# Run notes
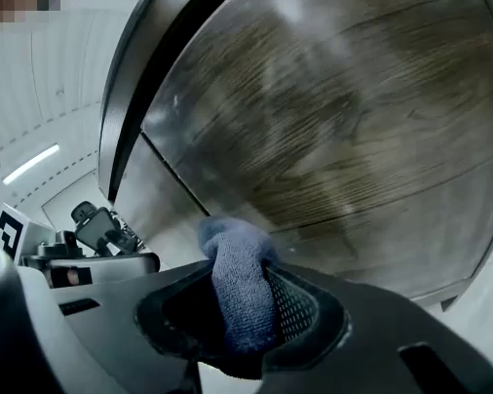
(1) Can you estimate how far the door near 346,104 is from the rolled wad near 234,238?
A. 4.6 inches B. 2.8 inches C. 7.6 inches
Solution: A
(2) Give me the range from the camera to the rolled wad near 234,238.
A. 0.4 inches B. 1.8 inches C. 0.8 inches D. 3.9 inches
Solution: D
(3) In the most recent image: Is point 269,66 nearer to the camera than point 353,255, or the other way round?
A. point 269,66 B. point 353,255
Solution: A
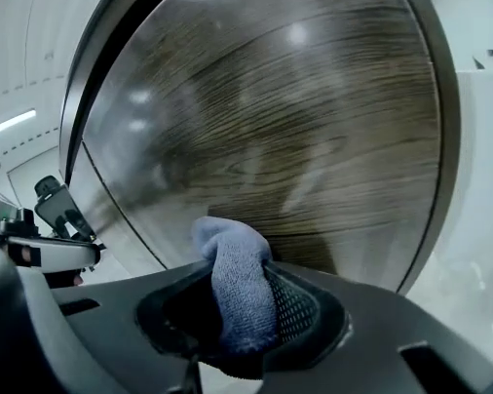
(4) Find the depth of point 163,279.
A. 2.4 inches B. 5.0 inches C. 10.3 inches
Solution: A
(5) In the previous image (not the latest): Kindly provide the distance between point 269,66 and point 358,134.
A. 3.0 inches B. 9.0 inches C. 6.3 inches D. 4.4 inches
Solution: A
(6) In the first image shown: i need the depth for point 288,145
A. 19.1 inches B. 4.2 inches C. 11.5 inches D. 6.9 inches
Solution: B
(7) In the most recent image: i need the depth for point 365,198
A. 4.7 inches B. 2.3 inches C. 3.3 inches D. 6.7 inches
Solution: C
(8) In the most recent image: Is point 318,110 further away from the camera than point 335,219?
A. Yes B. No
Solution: B
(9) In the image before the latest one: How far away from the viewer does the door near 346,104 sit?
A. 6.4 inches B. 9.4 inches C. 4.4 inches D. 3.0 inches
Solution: D
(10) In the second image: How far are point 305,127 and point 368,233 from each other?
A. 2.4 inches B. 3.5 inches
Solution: B
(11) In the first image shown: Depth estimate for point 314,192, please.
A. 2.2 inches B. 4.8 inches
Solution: B
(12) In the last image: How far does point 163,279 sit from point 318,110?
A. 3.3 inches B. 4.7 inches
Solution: B
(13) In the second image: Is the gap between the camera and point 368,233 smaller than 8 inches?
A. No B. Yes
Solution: B
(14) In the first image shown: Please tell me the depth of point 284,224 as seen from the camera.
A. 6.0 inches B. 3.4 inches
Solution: A
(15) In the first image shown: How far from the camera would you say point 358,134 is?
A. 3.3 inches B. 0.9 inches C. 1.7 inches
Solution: A
